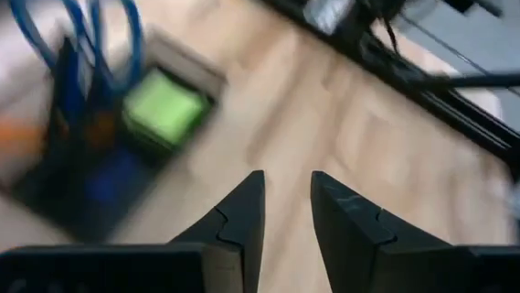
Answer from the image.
From the tips of the fingers, how far is it to the blue-handled scissors? Answer in a sentence. Answer: The fingertips are 0.210 m from the blue-handled scissors.
